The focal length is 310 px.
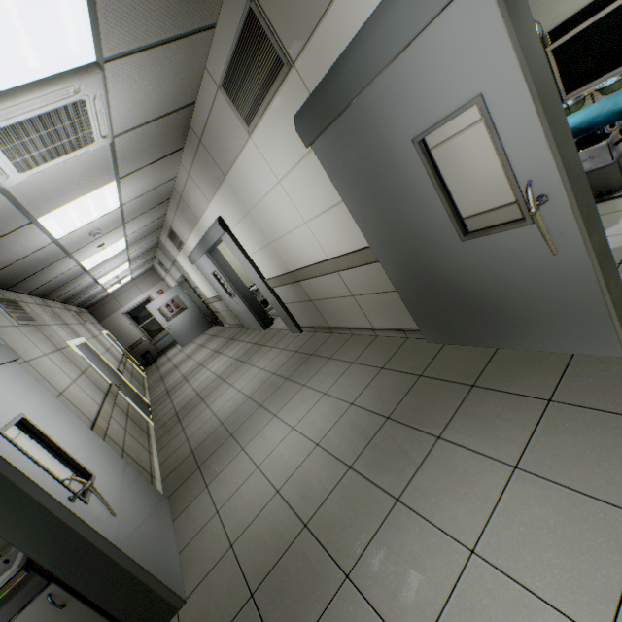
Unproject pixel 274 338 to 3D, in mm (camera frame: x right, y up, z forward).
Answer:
(-729, -554, 6219)

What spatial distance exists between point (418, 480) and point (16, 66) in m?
3.41

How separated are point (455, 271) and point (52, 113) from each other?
3059 millimetres

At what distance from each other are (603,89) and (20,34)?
20.3 ft

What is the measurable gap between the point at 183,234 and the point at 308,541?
21.8 ft

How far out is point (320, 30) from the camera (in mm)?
1956

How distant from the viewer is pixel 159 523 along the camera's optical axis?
9.32ft

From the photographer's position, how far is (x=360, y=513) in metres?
2.02

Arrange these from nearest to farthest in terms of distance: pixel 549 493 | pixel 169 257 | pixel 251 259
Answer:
pixel 549 493 < pixel 251 259 < pixel 169 257

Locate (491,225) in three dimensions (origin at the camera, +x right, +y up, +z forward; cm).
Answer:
(114, 54, 197)

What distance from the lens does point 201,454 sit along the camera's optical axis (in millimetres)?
3971

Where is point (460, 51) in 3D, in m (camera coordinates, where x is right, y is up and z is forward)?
(0.71, 1.23, 1.48)

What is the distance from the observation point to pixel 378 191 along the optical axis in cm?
234

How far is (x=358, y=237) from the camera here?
296 cm

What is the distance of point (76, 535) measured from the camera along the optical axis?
1.95m

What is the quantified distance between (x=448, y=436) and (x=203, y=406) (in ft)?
14.3

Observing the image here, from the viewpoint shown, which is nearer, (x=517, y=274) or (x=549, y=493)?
(x=549, y=493)

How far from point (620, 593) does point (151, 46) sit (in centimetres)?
394

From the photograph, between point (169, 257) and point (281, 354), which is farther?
point (169, 257)

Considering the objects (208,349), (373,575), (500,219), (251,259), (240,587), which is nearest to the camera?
(373,575)

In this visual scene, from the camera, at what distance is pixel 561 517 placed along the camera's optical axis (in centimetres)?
143

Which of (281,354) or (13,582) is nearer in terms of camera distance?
(13,582)

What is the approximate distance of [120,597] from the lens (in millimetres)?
2051
